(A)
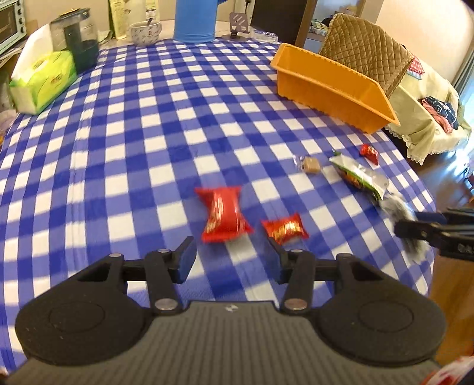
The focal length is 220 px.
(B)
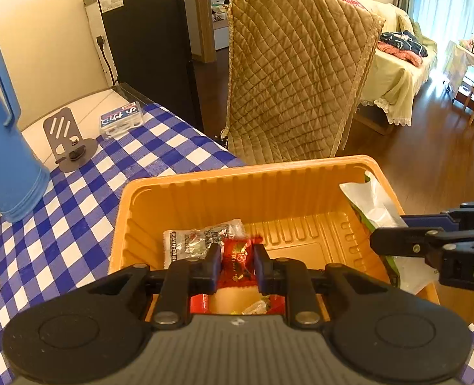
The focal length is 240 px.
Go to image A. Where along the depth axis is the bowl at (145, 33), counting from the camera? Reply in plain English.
Approximately 46.2 cm.
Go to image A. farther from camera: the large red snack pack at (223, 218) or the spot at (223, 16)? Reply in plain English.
I think the spot at (223, 16).
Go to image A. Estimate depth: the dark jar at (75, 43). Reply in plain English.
I'd estimate 33.8 cm.
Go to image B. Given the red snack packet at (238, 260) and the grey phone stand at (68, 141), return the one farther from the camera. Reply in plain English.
Farther: the grey phone stand
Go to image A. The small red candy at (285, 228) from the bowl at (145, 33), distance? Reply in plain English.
About 59.8 cm.
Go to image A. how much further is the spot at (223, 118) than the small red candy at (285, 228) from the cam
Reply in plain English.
Just about 11.6 cm.
